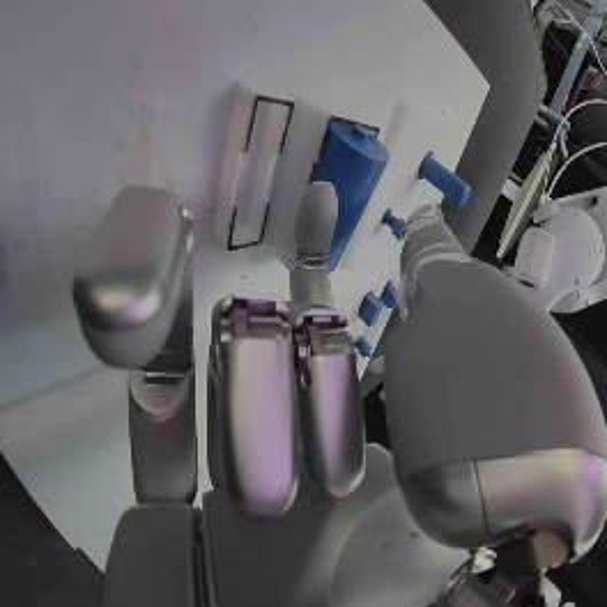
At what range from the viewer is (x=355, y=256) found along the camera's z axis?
0.790ft

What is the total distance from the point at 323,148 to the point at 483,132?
1.013 ft

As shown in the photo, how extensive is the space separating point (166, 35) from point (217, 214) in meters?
0.07

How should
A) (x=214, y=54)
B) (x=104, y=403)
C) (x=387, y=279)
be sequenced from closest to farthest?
1. (x=214, y=54)
2. (x=104, y=403)
3. (x=387, y=279)

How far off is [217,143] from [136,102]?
0.119 ft

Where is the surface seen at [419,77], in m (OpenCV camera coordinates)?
(0.075, -0.122, 0.175)

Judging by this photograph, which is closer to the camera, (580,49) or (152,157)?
(152,157)

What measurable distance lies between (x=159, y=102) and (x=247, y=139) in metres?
0.04

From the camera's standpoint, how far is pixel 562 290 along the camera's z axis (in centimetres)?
25.1

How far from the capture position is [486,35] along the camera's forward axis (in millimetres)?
203

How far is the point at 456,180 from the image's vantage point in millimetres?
212

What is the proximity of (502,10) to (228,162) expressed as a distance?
0.28 meters

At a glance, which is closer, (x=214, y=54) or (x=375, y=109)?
(x=214, y=54)

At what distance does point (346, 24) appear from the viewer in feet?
0.39

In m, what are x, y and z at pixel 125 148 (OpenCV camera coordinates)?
(-0.063, -0.041, 0.094)

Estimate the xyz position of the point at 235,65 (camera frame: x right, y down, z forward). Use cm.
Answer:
(-2.8, -7.1, 10.3)

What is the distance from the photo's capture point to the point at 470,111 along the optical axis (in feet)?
0.83

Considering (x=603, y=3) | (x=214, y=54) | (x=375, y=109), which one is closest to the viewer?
(x=214, y=54)

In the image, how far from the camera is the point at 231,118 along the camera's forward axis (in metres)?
0.11

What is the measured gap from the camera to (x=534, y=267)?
0.26 meters

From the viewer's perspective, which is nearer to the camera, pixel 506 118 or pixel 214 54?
pixel 214 54

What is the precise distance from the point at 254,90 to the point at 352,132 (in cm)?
4.8

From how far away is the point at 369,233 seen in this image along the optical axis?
0.771ft
